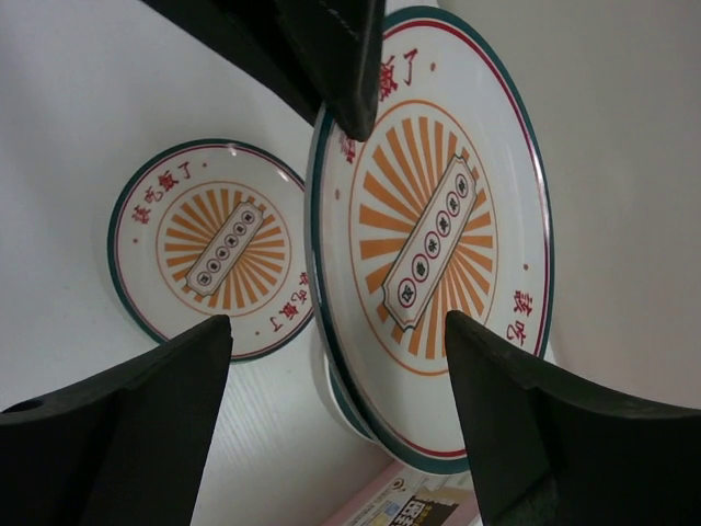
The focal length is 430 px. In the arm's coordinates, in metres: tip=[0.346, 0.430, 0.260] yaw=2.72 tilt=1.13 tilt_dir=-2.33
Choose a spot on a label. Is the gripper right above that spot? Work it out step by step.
Label: pixel (438, 510)
Spot straight below the gripper: (337, 321)
Error right in the image ≈ 0.172 m
Error up in the image ≈ -0.140 m
Image right, in the arm's axes = (cos(yaw), sin(yaw)) = (cos(2.72), sin(2.72)) = (-0.912, 0.409)
Image up, in the arm's axes = (-sin(yaw), cos(yaw)) = (-0.409, -0.912)
Move = error right × image right + error up × image up = 0.172 × (-0.912, 0.409) + (-0.140) × (-0.409, -0.912) = (-0.100, 0.198) m
New position = tip + move = (0.346, 0.430) + (-0.100, 0.198) = (0.246, 0.628) m
Distance to move = √((-0.100)² + 0.198²) = 0.222 m
Lined up (within 0.02 m)? 0.222 ≥ 0.02, so no
